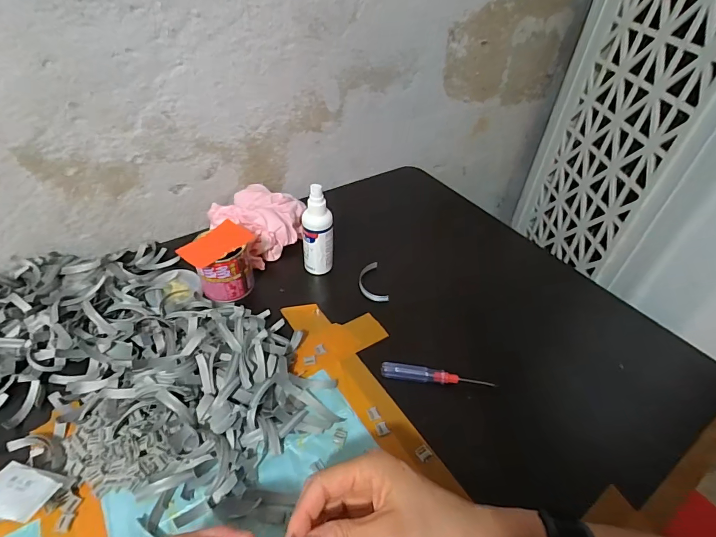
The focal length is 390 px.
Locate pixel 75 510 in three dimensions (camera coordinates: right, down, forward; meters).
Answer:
(-0.232, 0.198, 0.320)

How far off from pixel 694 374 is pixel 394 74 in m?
0.60

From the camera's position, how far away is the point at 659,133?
0.57 m

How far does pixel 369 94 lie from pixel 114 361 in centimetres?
52.8

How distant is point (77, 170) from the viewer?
0.46m

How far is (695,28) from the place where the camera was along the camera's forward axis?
515 mm

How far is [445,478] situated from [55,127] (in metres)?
0.55

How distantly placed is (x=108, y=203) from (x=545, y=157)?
84.7 cm

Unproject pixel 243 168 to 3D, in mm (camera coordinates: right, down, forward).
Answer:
(-173, -152, 588)

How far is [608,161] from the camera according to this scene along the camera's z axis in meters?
0.67

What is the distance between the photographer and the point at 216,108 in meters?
0.51

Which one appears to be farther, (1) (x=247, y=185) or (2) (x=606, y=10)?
(2) (x=606, y=10)

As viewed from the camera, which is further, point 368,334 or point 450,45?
point 450,45

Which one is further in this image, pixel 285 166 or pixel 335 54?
pixel 285 166

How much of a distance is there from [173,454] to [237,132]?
410mm

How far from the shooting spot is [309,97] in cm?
58.2

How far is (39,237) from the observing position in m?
0.49

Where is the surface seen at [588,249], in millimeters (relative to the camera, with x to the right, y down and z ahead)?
(431, -35, 736)

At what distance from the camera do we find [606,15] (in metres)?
0.68

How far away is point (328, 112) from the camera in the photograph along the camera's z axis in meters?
0.62

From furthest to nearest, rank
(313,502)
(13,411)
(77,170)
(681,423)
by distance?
(681,423), (77,170), (13,411), (313,502)

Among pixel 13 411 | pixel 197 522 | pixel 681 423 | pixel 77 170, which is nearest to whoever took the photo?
pixel 197 522

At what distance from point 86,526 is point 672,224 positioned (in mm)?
769
